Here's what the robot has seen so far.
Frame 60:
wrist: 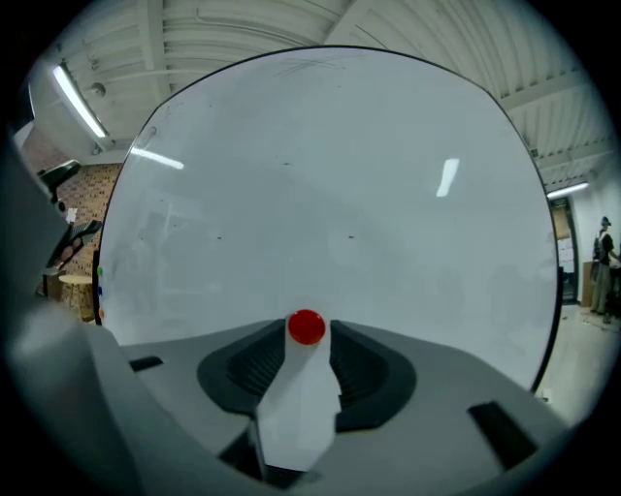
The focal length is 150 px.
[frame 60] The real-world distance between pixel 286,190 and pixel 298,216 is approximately 1.3 inches.
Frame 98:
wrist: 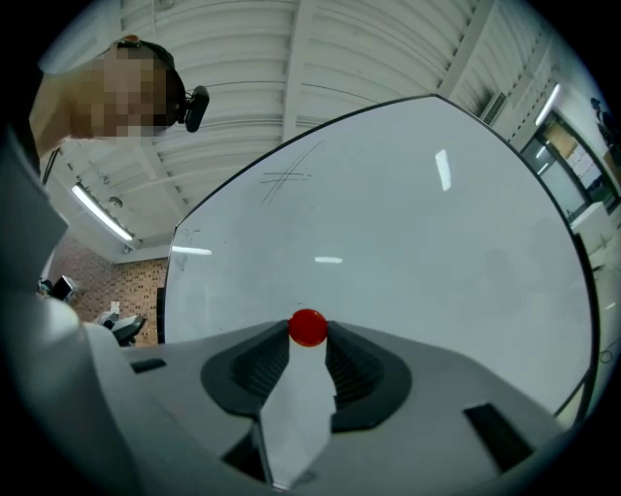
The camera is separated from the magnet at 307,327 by 3.8 inches.
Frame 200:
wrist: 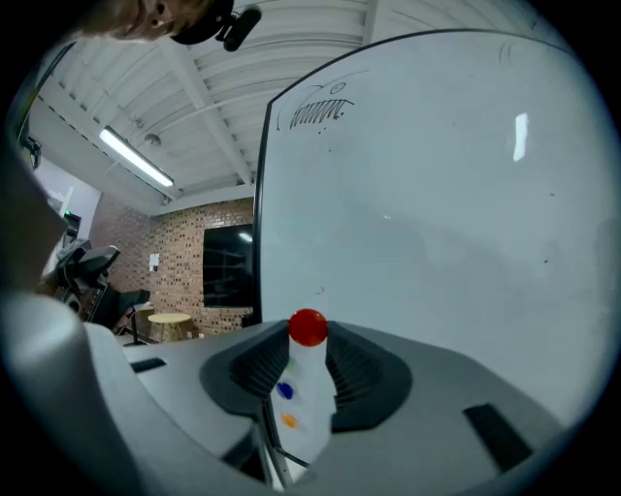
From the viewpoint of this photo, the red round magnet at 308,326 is 3.9 inches away.
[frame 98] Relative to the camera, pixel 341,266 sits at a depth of 8.6 inches.
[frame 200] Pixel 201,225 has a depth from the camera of 79.3 inches.
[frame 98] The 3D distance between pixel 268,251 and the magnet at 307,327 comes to 8.1 inches.
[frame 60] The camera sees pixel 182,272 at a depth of 5.3 inches.
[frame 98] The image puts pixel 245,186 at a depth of 15.6 inches.
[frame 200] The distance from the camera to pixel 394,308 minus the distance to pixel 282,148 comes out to -4.9 inches.
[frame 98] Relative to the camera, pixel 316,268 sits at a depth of 9.1 inches.
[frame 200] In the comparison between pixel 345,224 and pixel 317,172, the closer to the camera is pixel 345,224.
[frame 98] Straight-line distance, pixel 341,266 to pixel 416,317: 5.0 inches.
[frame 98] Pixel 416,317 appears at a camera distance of 6.1 inches.
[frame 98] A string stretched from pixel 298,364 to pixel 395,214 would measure 11.0 inches.
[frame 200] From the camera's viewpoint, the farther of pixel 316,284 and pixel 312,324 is pixel 316,284.
